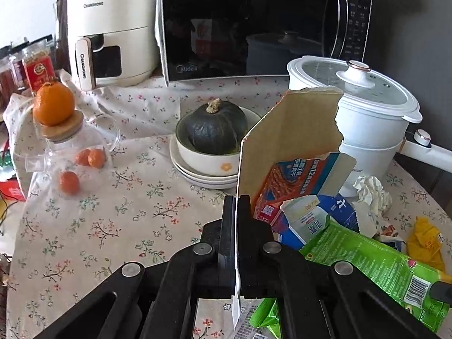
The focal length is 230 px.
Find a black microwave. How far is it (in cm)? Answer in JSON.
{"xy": [239, 14], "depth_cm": 37.6}
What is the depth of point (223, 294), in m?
0.07
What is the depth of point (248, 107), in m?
0.52
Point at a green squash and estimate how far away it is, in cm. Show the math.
Location: (218, 125)
Edge pixels: (187, 135), (246, 120)
Size in pixels = √((246 - 187)² + (135 - 120)²) = 61 px
Actual size ≈ 9.7 cm
Depth = focal length · actual size / size in pixels = 230 · 9.7 / 61 = 36.6 cm
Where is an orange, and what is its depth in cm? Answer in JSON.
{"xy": [54, 105], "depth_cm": 26.8}
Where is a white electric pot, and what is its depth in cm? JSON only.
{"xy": [375, 108], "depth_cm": 24.6}
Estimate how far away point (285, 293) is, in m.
0.06
